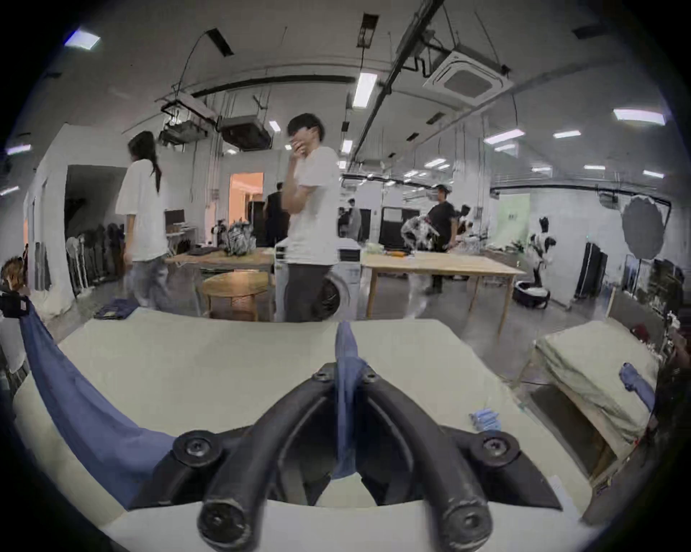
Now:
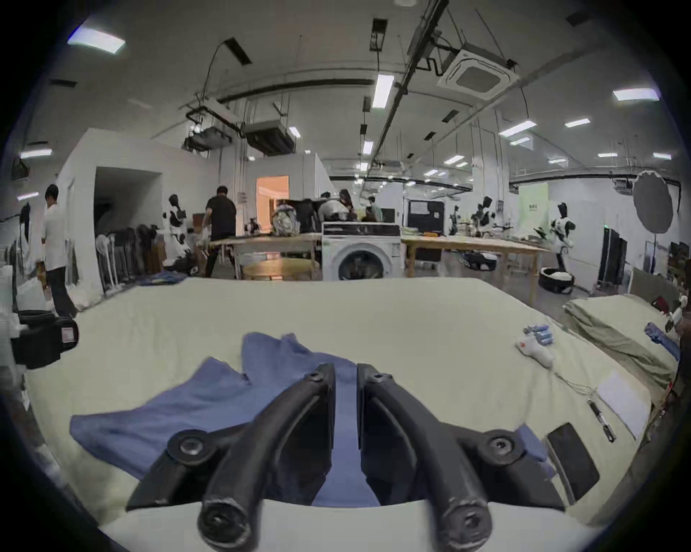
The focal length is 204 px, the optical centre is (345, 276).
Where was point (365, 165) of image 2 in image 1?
[344, 163]
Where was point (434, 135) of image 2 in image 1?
[417, 136]
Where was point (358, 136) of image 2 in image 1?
[339, 133]
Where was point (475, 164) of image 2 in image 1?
[457, 168]
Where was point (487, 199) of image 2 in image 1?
[465, 208]
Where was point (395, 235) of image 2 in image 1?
[355, 260]
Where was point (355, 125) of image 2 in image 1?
[336, 122]
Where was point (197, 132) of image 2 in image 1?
[172, 125]
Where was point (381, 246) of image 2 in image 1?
[339, 273]
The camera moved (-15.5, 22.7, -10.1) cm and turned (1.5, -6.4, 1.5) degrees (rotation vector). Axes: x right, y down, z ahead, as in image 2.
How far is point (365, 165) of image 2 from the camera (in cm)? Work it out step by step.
In image 1: (344, 163)
Lens distortion: too large to triangulate
Estimated depth ≈ 795.5 cm
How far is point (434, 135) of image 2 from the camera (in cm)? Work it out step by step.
In image 1: (417, 136)
Lens distortion: too large to triangulate
Estimated depth ≈ 724.2 cm
